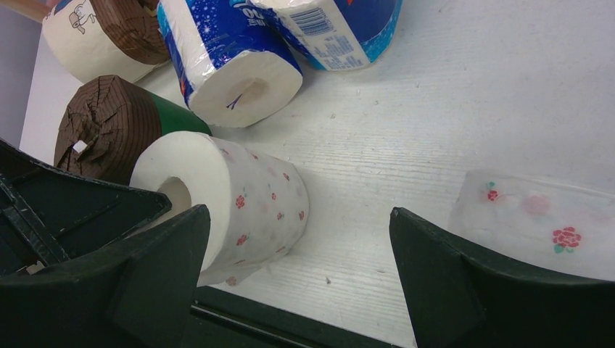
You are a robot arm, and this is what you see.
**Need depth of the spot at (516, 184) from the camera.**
15.2 centimeters

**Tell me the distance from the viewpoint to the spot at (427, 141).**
26.7 centimeters

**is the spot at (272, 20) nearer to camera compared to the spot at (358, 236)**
Yes

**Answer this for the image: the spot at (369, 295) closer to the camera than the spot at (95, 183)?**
No

